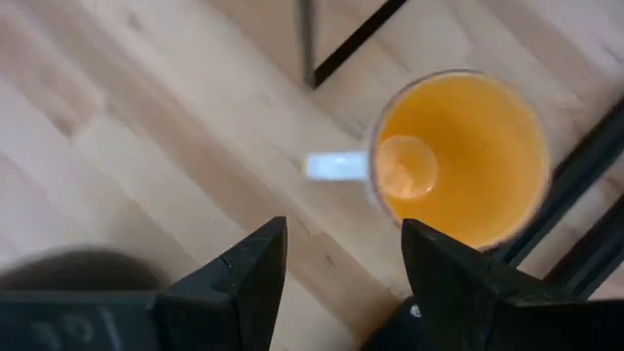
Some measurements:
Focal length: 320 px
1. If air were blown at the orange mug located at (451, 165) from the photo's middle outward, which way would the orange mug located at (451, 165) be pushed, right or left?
Right
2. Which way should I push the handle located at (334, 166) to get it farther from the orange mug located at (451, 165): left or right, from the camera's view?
Left
